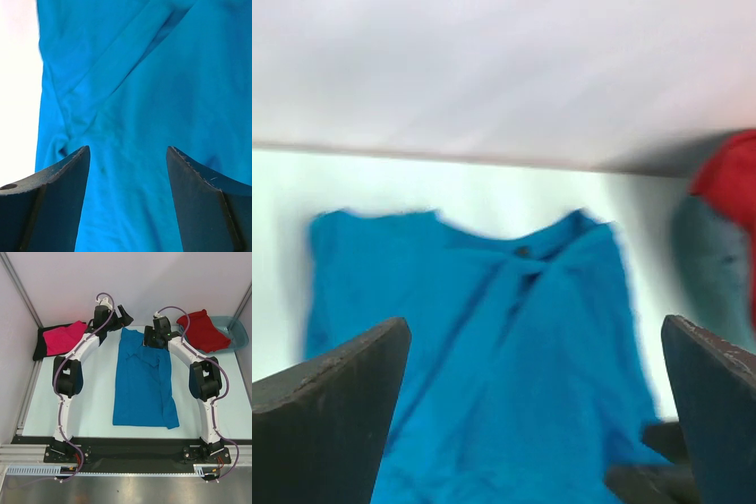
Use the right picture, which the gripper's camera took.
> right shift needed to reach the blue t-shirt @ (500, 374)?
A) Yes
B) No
B) No
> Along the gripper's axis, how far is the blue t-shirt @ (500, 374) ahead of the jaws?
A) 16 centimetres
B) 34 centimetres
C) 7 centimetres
C) 7 centimetres
